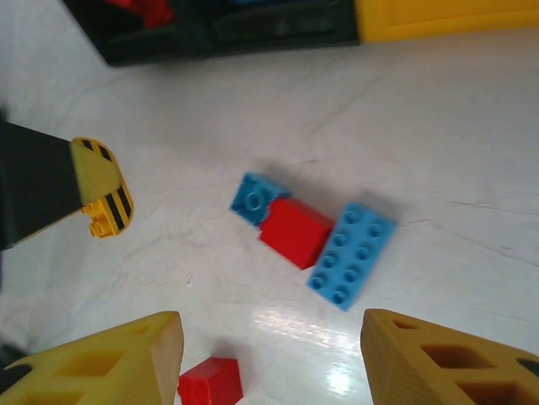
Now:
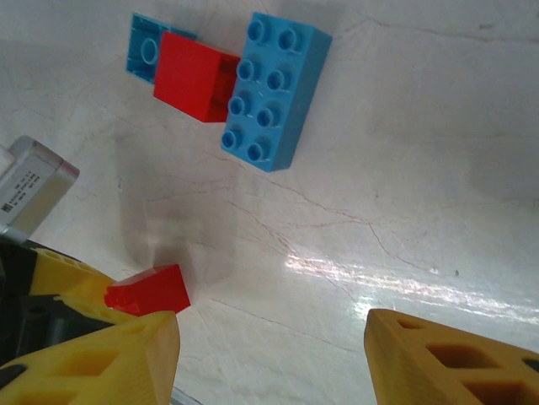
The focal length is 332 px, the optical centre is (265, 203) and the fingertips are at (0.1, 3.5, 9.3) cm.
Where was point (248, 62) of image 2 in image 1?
[342, 235]
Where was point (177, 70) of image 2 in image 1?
[284, 228]
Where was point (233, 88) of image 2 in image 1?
[324, 246]
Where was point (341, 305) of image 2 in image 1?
out of view
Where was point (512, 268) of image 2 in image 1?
out of view
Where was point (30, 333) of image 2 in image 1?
out of view
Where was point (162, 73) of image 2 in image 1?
[270, 225]
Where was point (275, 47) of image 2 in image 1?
[364, 230]
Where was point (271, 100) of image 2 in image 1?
[355, 264]
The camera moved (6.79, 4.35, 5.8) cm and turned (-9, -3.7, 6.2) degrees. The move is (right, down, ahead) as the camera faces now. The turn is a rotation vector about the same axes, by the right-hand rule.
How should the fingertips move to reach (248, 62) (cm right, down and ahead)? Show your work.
Match in image 1: (342, 235)
Lens distortion: small
Without the rotation = (342, 235) rotated by (9, 3.7, -6.2) degrees = (365, 173)
Parallax in x = 365 - 248 = 117 px
Pixels from centre = 365 - 265 = 100 px
Depth = (focal length × move right - pixels from centre × move ahead) / parallax = (332 × 6.79 - 100 × 5.8) / 117 = (2254.28 - 580) / 117 = 1674.28 / 117 = 14.3 cm
Right of the camera = (x - centre x) × depth / focal length = (248 - 265) × 14.3 / 332 = -0.7 cm
Down from the camera = (y - centre y) × depth / focal length = (62 - 203) × 14.3 / 332 = -6.1 cm
From the fingertips = (right, down, depth) - fingertips = (-0.7, -6.1, 14.3) - (0.1, 3.5, 9.3) = (-0.8, -9.6, 5.0) cm
Would closing now pinch that exact spot? no
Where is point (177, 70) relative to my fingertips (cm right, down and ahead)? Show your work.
Match in image 1: (284, 228)
Lens distortion: small
Without the rotation = (284, 228) rotated by (9, 3.7, -6.2) degrees = (305, 172)
Parallax in x = 305 - 177 = 128 px
Pixels from centre = 305 - 265 = 40 px
Depth = (focal length × move right - pixels from centre × move ahead) / parallax = (332 × 6.79 - 40 × 5.8) / 128 = (2254.28 - 232) / 128 = 2022.28 / 128 = 15.8 cm
Right of the camera = (x - centre x) × depth / focal length = (177 - 265) × 15.8 / 332 = -4.2 cm
Down from the camera = (y - centre y) × depth / focal length = (70 - 203) × 15.8 / 332 = -6.3 cm
From the fingertips = (right, down, depth) - fingertips = (-4.2, -6.3, 15.8) - (0.1, 3.5, 9.3) = (-4.3, -9.8, 6.5) cm
Would closing now pinch that exact spot? no
